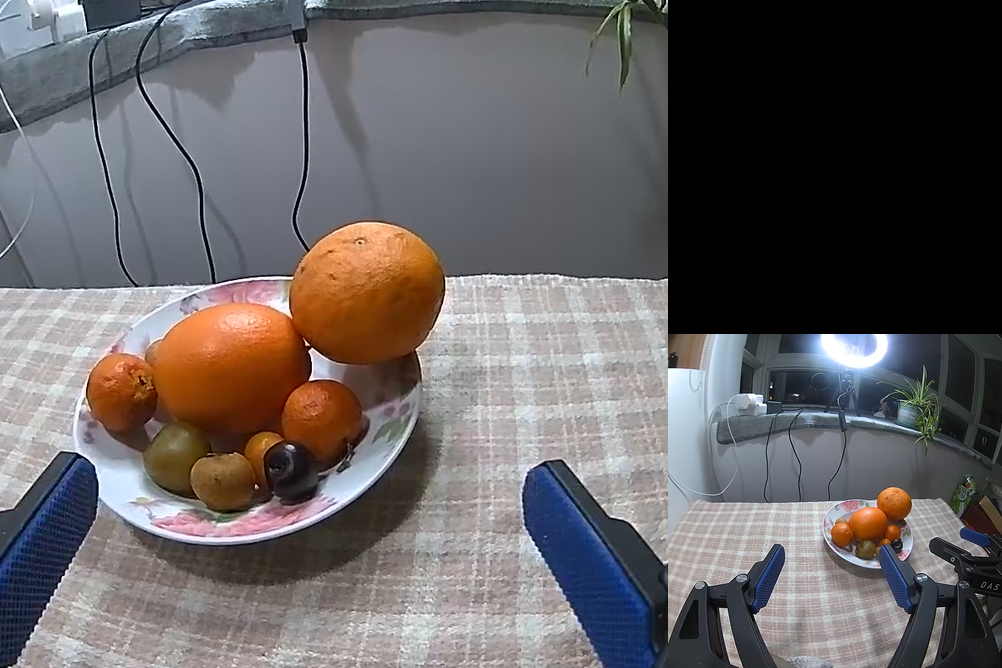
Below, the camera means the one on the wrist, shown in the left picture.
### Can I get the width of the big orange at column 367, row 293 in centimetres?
7.1 cm

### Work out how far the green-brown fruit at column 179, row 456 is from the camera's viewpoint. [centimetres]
21.7 cm

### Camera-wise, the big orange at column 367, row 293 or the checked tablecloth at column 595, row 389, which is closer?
the big orange

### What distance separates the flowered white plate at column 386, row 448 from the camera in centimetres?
21.1 cm

